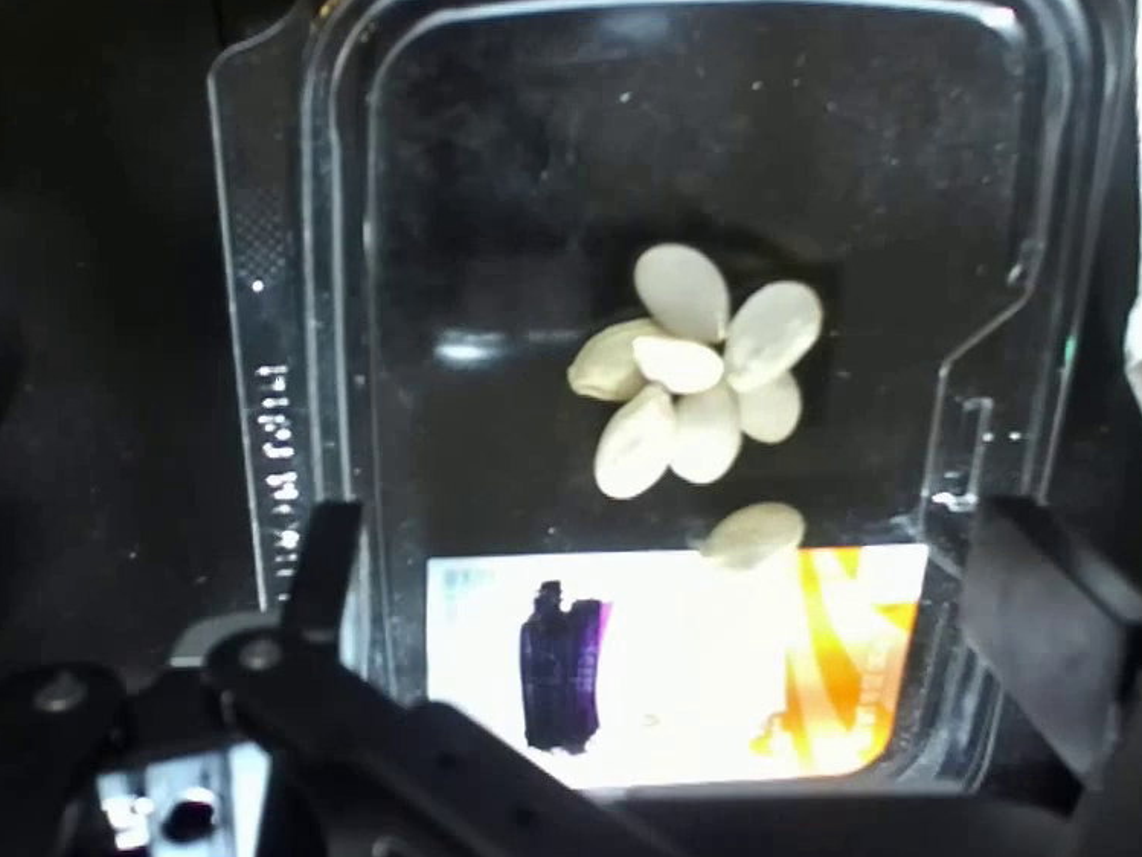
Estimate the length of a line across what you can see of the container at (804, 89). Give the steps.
Actual size ≈ 14.6 cm
Opposite edges: (223, 214), (1069, 367)
Size in the image = √((1069 - 223)² + (367 - 214)²) = 860 px
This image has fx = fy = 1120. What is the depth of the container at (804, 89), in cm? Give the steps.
Distance = focal length × actual size / size in the image = 1120 × 14.6 / 860 = 19.0 cm
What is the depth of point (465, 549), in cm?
20.0
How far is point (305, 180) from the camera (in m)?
0.174
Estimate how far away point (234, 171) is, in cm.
17.2
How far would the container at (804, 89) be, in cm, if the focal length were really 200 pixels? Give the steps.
Distance = focal length × actual size / size in the image = 200 × 14.6 / 860 = 3.4 cm
